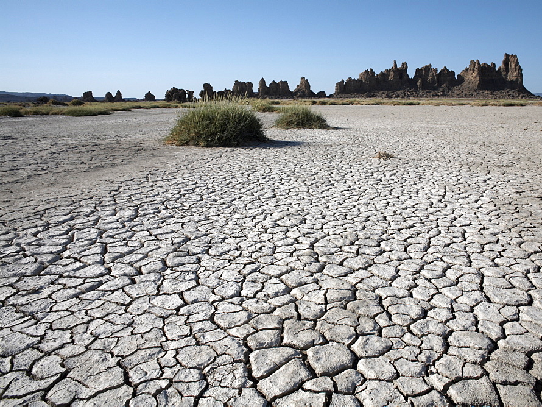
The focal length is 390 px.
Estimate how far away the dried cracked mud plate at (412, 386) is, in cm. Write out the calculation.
Edge pixels: (396, 385), (430, 386)
Real span: about 17.1 cm
Span in the image = sqrt((430 - 396)^2 + (386 - 385)^2) = 34 px
Depth = focal length * real span / span in the image = 390 * 17.1 / 34 = 196.1 cm
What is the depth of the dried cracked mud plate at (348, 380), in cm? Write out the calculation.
Edge pixels: (337, 390), (362, 376)
Real span: about 14.6 cm
Span in the image = sqrt((362 - 337)^2 + (390 - 376)^2) = 29 px
Depth = focal length * real span / span in the image = 390 * 14.6 / 29 = 196.3 cm
